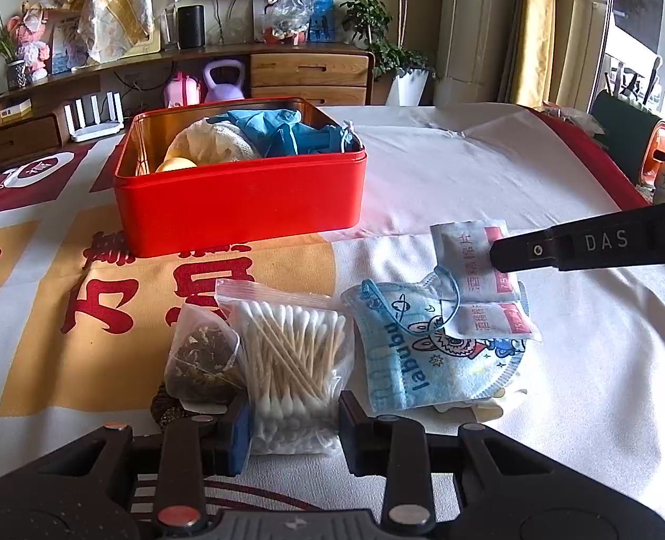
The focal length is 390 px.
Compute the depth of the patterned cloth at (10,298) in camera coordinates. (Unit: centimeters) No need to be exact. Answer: 21
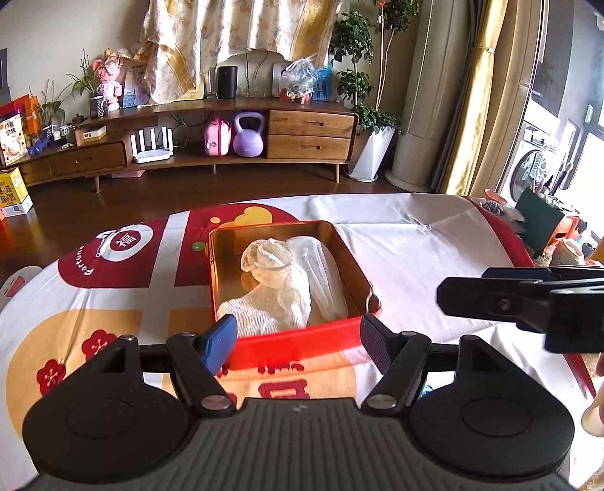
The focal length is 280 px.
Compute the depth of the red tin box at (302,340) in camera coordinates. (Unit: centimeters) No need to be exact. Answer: 27
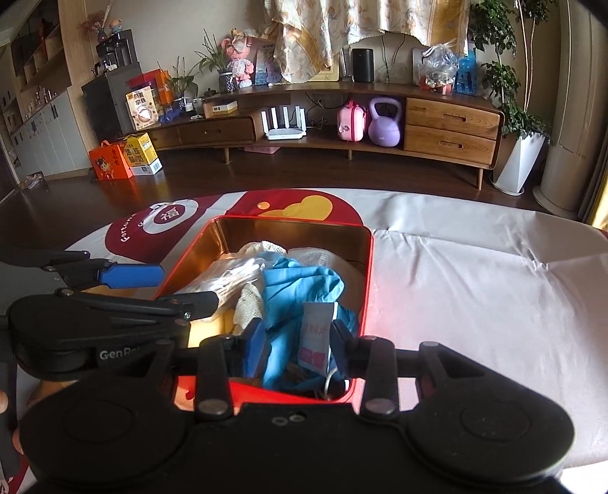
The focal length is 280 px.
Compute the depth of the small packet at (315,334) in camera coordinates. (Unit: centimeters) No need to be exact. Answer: 18
